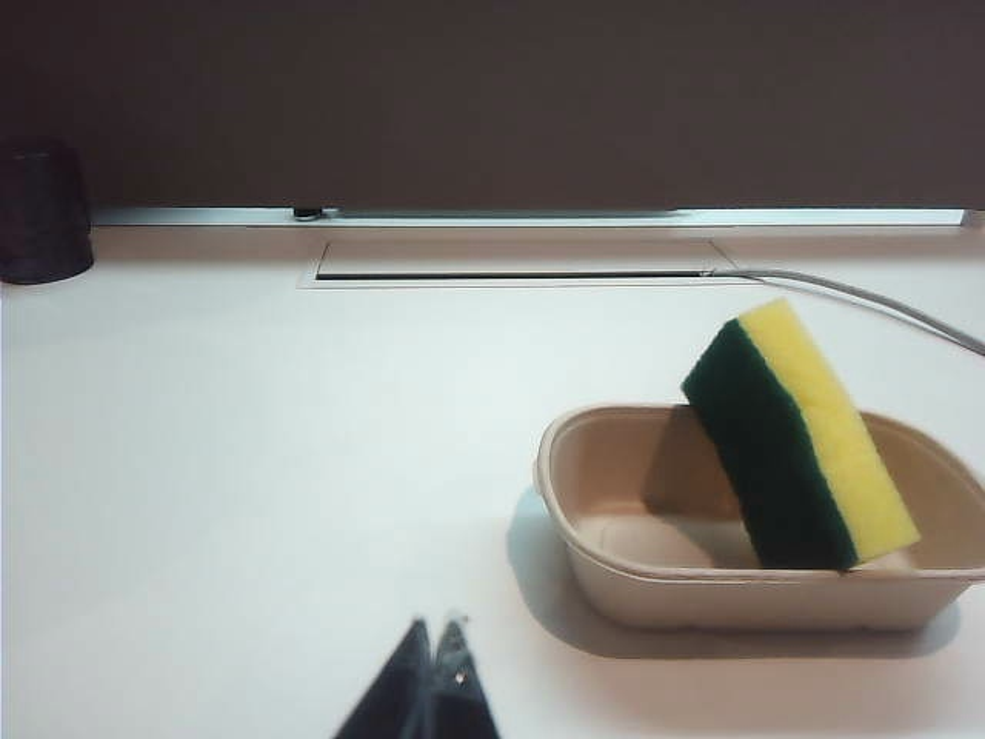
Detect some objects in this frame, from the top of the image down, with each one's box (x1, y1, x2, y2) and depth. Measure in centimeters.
1. black cylinder: [0, 137, 94, 285]; 54.9 cm
2. grey cable: [703, 268, 985, 356]; 52.4 cm
3. yellow green sponge: [683, 300, 919, 570]; 25.8 cm
4. beige container: [536, 405, 985, 630]; 34.4 cm

